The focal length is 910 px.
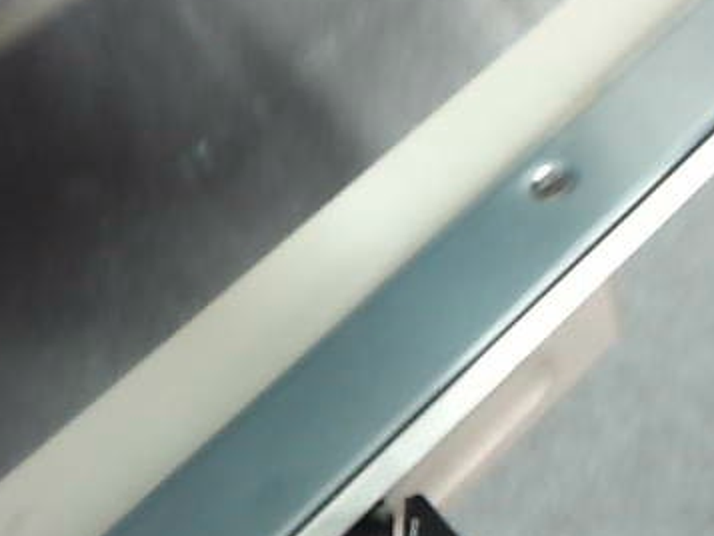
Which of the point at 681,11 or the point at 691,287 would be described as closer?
the point at 681,11

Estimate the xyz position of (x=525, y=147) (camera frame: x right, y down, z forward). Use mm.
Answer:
(26, -19, 141)

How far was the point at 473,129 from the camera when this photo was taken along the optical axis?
0.15 m

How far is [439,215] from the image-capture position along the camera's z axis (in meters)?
0.14

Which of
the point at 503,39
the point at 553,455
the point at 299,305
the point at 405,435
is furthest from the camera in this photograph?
the point at 553,455

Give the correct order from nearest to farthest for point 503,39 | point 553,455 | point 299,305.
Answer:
point 299,305 < point 503,39 < point 553,455

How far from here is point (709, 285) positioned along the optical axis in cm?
27.6

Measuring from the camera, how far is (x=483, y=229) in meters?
0.13

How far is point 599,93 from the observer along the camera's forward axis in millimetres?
141

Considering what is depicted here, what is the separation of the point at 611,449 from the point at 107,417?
0.553 ft

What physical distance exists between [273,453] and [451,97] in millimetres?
78

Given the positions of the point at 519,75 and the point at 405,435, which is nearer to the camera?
the point at 405,435

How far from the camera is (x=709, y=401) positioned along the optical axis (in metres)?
0.27

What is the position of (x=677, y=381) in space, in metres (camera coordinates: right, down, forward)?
(0.096, 0.034, 0.268)

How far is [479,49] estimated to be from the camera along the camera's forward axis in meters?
0.17

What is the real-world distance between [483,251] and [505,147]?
0.02m

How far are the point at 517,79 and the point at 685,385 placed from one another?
0.15m

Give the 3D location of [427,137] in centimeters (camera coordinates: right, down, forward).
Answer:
(1.2, -2.2, 15.4)

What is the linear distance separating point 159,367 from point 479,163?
0.06m

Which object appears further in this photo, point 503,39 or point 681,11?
point 503,39

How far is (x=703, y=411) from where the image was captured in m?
0.27

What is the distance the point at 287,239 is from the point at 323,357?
1.34 inches

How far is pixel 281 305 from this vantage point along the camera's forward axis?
0.457ft
